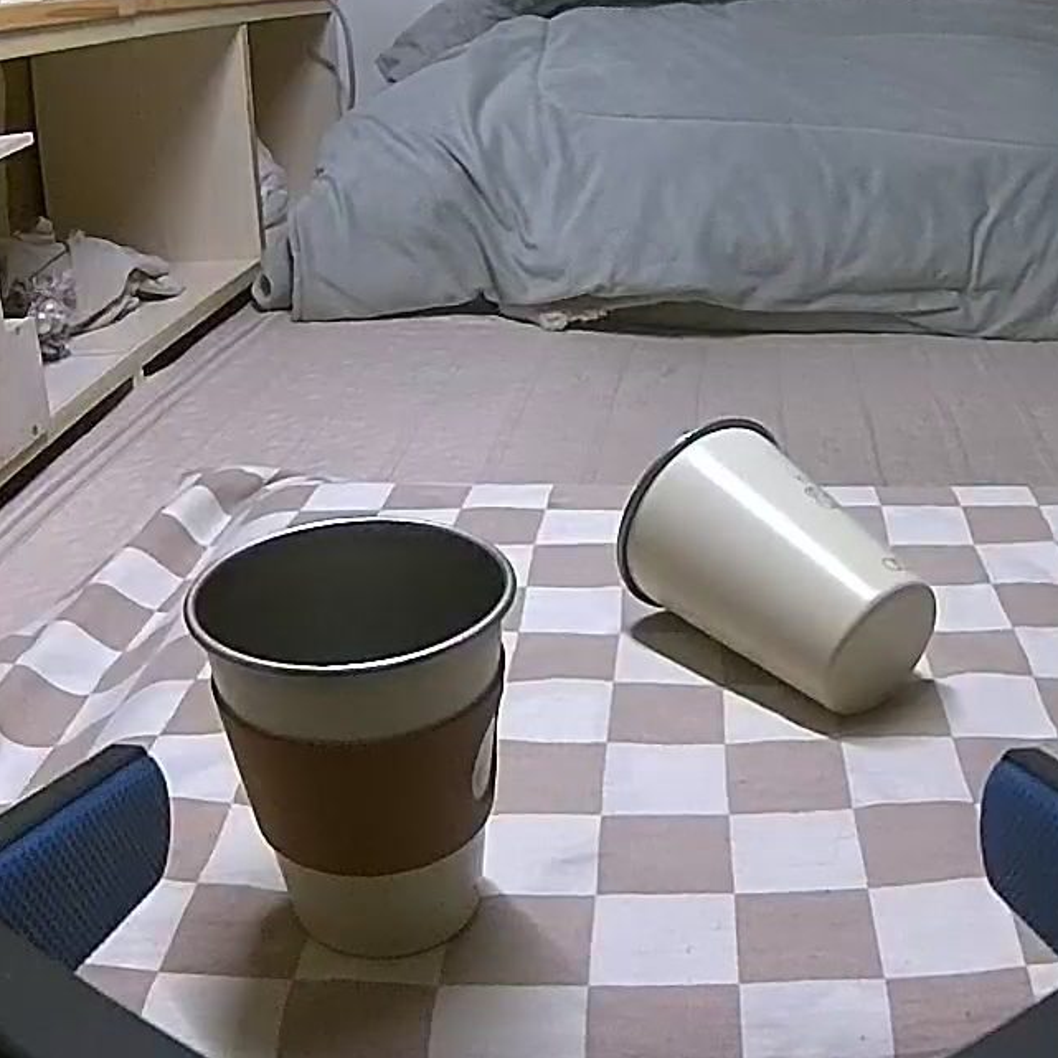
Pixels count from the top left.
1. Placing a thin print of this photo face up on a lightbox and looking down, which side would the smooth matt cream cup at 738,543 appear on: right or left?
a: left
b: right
b
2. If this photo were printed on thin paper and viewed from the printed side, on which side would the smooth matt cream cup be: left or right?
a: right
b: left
a
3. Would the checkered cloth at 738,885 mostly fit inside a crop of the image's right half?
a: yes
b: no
a
